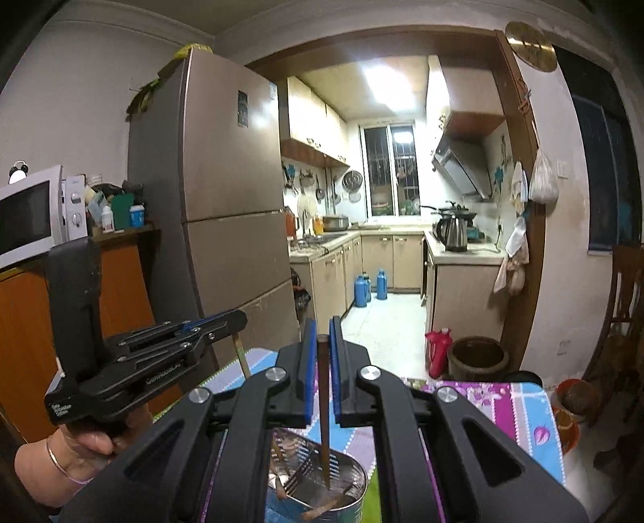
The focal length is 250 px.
[request] Farther one, the point at (x=505, y=110) or the point at (x=496, y=232)?
A. the point at (x=496, y=232) B. the point at (x=505, y=110)
[reply] A. the point at (x=496, y=232)
[request] From this vantage point, how far off is the point at (x=218, y=384)?
A. 105 centimetres B. 51 centimetres
[reply] B. 51 centimetres
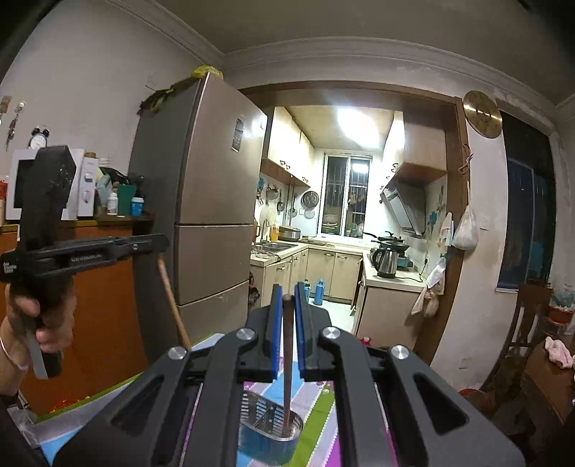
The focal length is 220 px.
[request] Farther one, the point at (x=443, y=192) or the point at (x=351, y=281)?
A. the point at (x=443, y=192) B. the point at (x=351, y=281)
[reply] B. the point at (x=351, y=281)
[request] From this vantage point, how far off is the point at (x=303, y=226)?
A. 1521 centimetres B. 357 centimetres C. 3140 centimetres D. 737 centimetres
[reply] B. 357 centimetres
